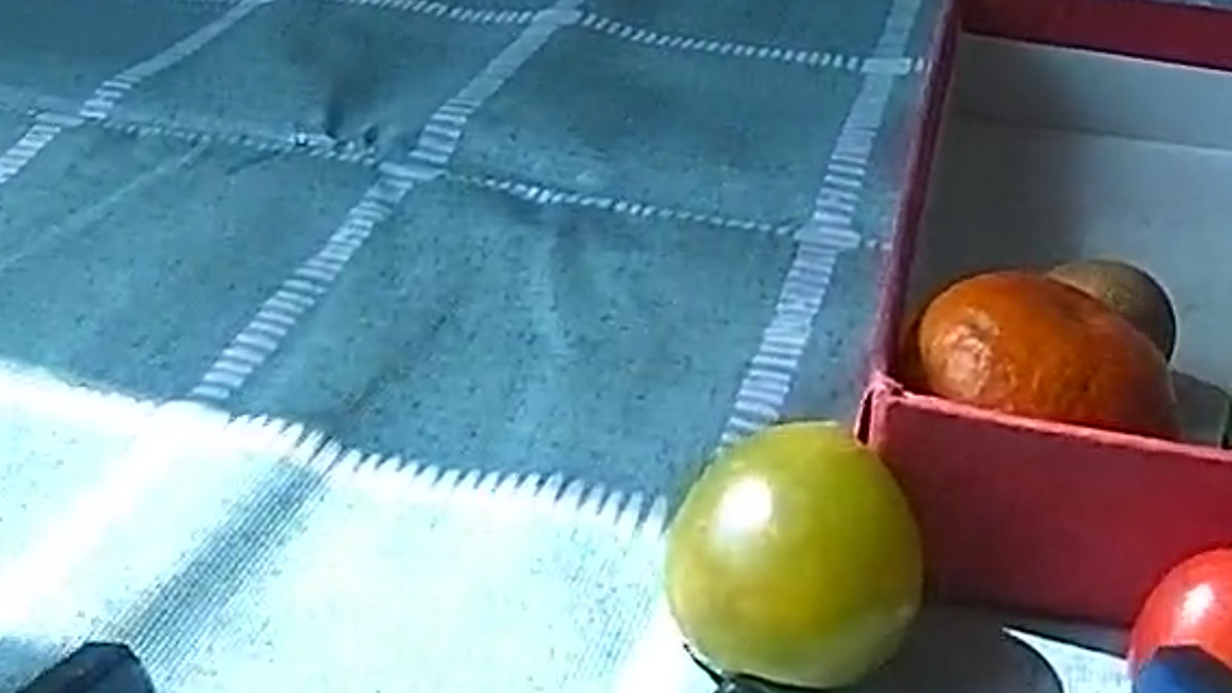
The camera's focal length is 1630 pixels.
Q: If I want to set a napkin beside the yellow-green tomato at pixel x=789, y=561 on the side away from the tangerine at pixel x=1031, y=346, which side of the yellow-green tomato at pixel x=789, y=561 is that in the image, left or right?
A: Left
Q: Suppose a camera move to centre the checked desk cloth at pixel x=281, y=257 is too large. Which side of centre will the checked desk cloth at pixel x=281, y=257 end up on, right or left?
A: Right
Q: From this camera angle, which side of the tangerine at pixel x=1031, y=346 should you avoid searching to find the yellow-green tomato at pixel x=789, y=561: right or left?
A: Right
